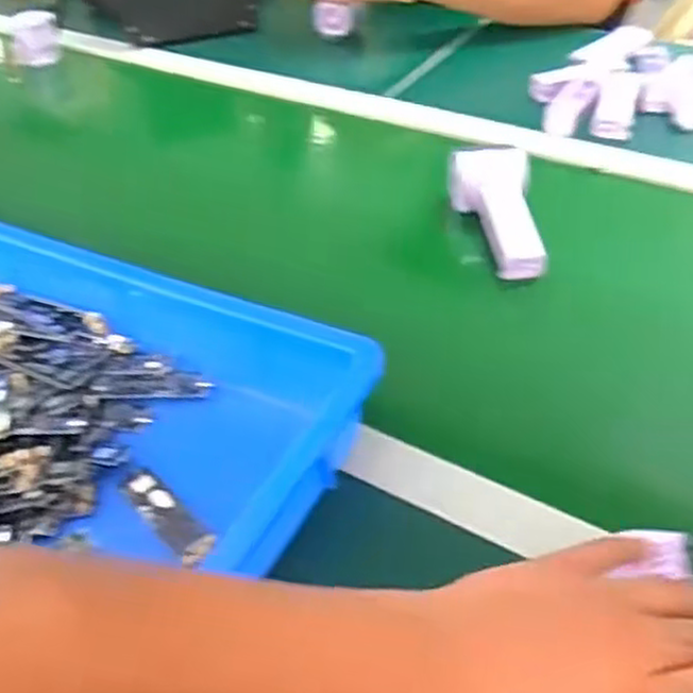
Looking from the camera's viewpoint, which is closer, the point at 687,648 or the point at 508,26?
the point at 687,648

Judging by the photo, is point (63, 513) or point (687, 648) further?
point (63, 513)

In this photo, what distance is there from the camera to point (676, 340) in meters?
1.106

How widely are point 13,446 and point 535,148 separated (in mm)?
570

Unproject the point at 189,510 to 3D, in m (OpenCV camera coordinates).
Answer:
(-0.098, 0.102, 0.498)

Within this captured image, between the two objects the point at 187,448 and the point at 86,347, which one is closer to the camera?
the point at 187,448

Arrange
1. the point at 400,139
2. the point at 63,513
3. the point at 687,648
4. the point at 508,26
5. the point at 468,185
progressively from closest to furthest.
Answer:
the point at 687,648 → the point at 63,513 → the point at 468,185 → the point at 508,26 → the point at 400,139

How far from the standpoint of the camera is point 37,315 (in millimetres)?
621

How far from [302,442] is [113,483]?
141 mm

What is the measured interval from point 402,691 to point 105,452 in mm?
268

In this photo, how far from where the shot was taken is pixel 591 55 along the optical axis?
92.1 centimetres

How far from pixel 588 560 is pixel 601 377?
0.840m

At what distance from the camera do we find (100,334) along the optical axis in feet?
1.985

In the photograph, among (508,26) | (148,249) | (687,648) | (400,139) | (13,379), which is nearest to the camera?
(687,648)

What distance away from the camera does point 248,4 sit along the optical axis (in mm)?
1118

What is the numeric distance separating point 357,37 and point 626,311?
540mm

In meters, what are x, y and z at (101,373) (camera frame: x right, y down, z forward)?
(-0.178, 0.020, 0.576)

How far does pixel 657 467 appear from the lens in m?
1.143

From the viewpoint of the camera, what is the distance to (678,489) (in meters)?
1.122

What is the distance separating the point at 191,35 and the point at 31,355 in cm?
69.5

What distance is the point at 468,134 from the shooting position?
32.86 inches

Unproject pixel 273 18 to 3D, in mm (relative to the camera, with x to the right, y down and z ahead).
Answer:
(-104, -470, 1125)

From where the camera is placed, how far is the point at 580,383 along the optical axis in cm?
120.1
